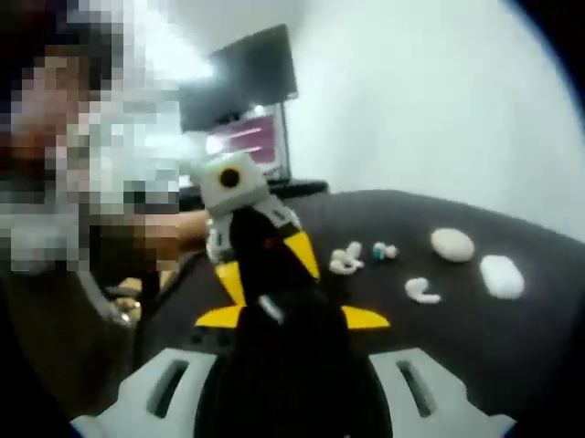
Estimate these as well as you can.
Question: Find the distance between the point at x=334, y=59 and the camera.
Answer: It's about 81.6 centimeters away.

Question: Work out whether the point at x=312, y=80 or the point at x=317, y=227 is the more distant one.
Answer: The point at x=312, y=80 is deeper.

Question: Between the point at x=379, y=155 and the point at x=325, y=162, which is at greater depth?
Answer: Farther: the point at x=325, y=162

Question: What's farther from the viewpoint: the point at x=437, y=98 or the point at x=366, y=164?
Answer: The point at x=366, y=164 is more distant.

